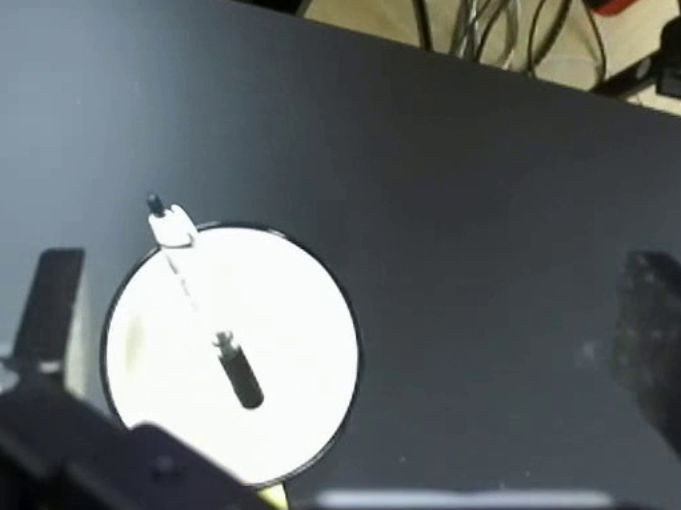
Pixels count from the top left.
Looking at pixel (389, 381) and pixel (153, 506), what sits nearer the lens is pixel (153, 506).
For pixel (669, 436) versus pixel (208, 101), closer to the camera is pixel (669, 436).
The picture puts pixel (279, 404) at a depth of 39.7 centimeters.
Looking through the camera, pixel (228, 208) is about 44.8 centimeters away.
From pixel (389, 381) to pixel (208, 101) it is 15.2 centimeters.
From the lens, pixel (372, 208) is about 46.3 centimeters away.
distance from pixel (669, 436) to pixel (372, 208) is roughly 31.3 centimeters
